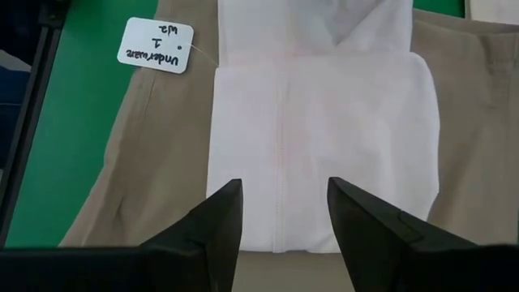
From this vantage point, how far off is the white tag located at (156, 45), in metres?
I'd estimate 0.186 metres.
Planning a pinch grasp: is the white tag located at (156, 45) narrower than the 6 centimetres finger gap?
Yes.
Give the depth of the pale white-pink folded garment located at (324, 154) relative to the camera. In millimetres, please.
Depth: 162 millimetres.
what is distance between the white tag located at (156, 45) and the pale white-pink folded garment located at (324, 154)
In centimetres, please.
Roughly 14.0 centimetres in a straight line.
